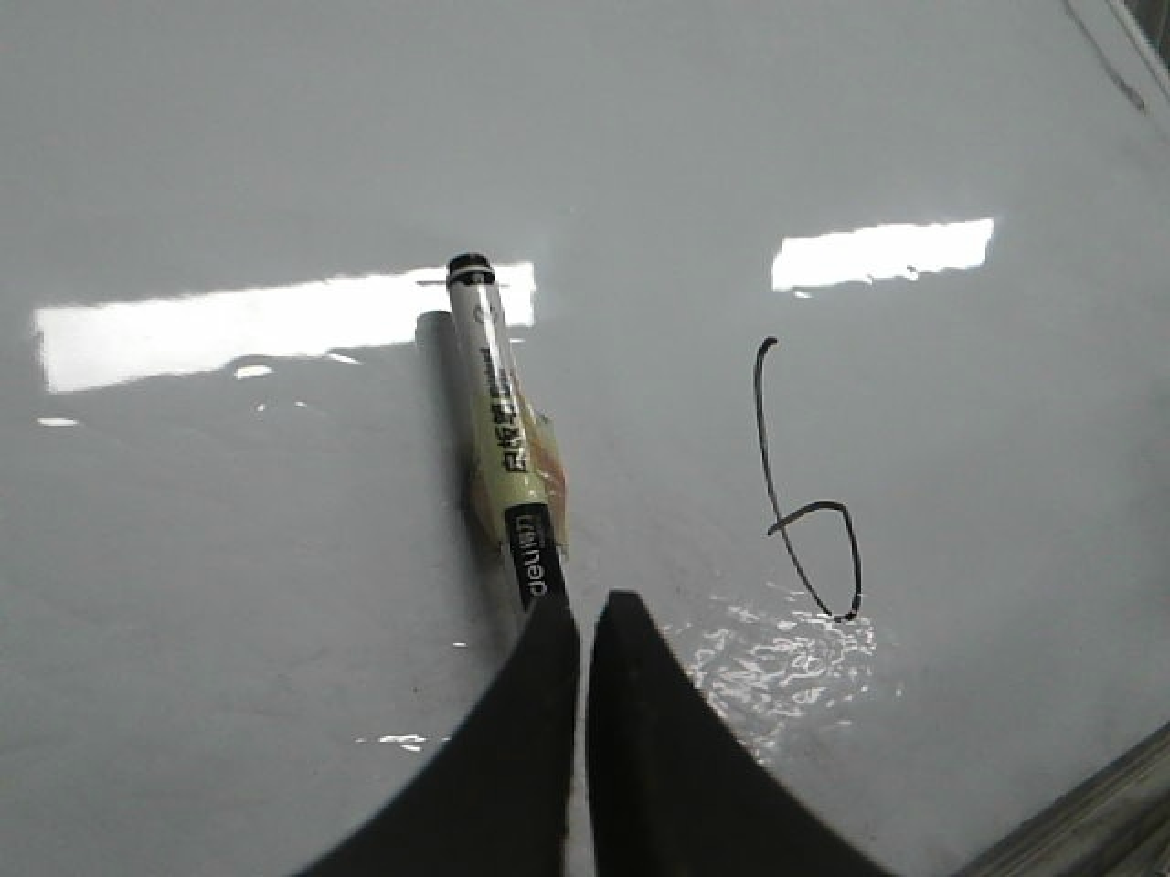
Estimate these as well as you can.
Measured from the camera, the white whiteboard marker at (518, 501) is nine inches away.
